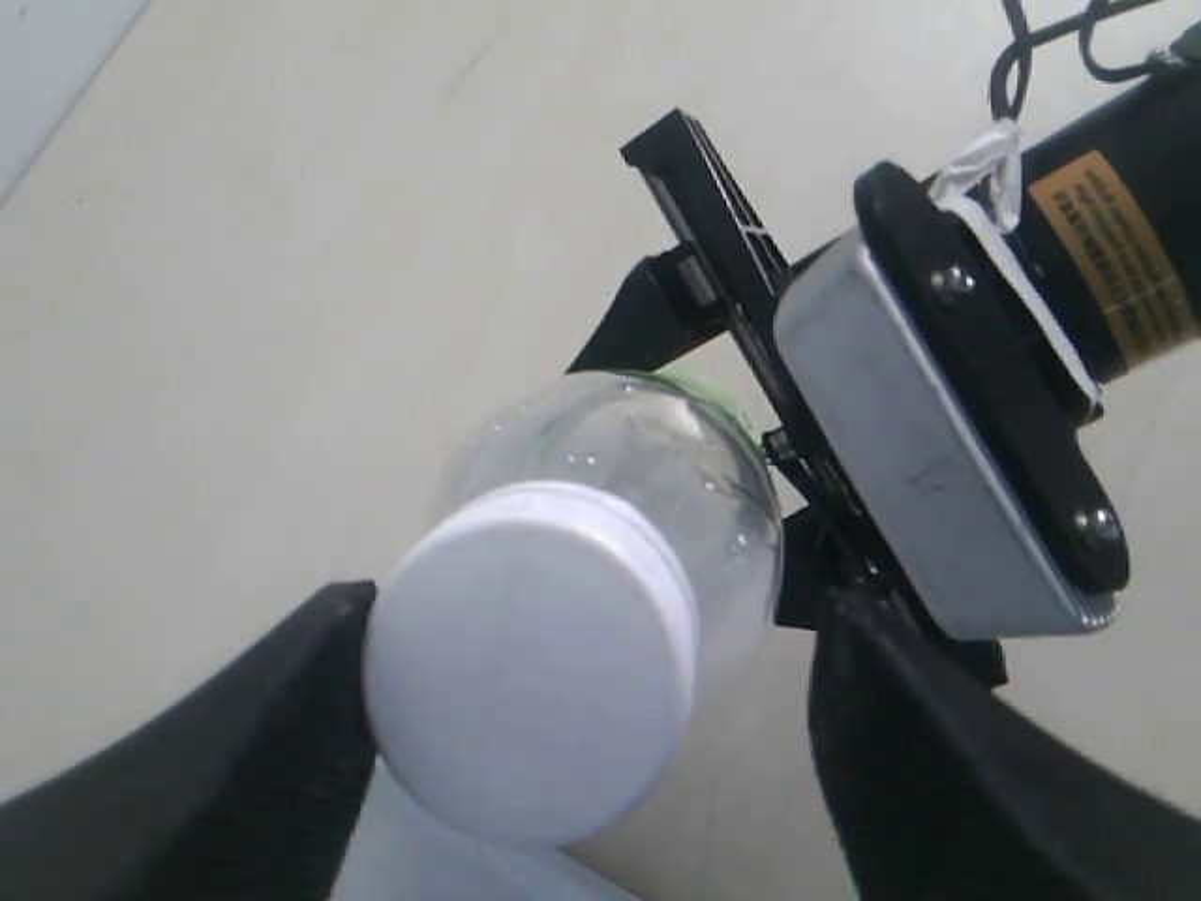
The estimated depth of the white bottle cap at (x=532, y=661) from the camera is 10.5cm.
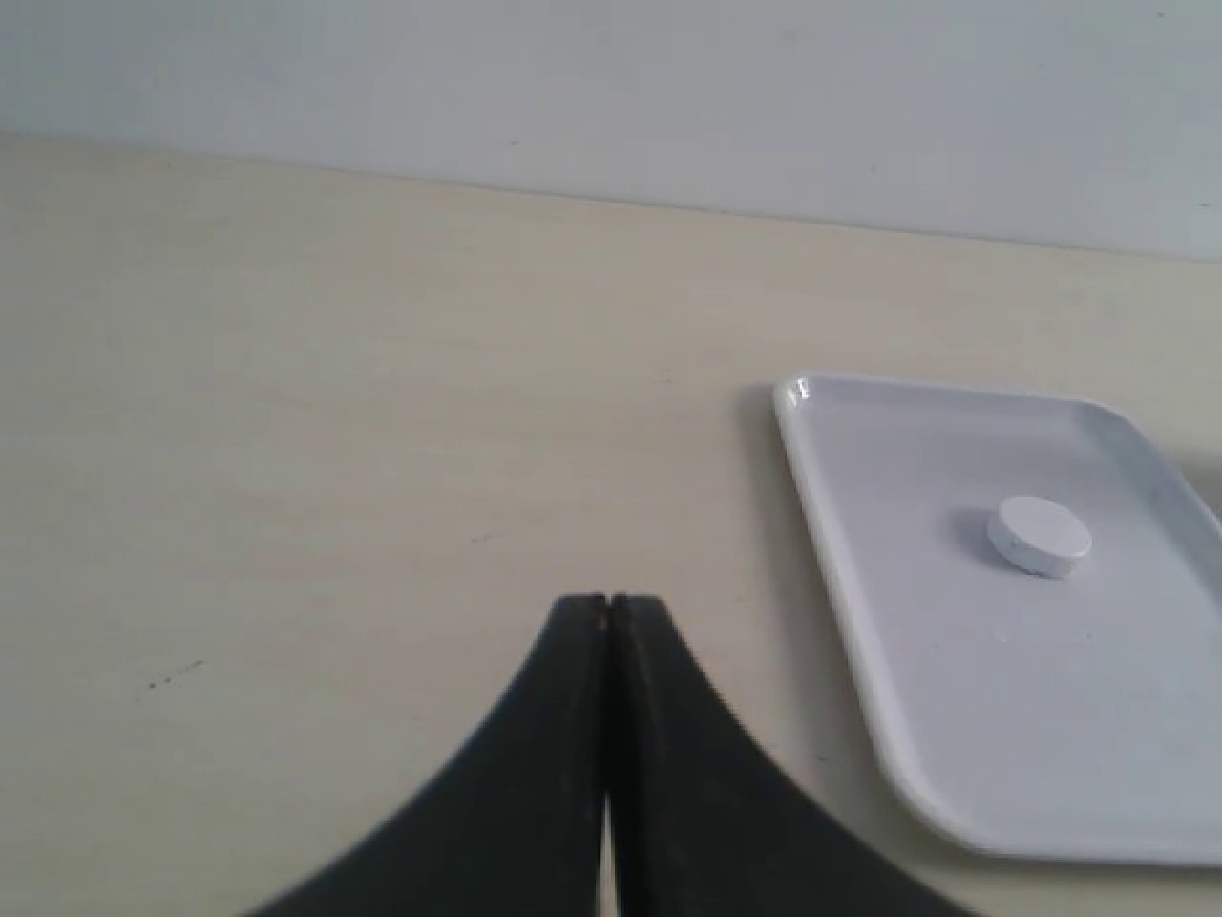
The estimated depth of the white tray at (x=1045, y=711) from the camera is 32.2cm.
